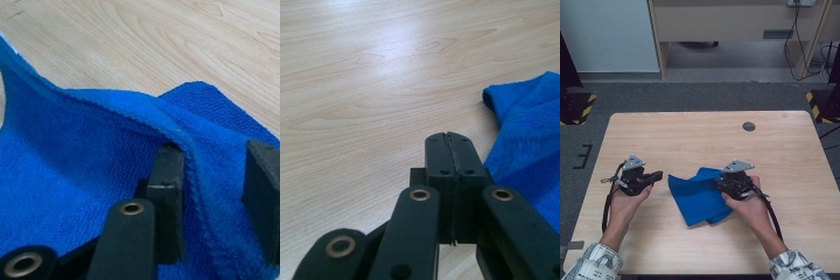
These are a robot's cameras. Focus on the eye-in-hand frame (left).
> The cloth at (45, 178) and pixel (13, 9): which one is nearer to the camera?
the cloth at (45, 178)
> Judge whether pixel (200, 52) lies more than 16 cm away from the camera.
yes
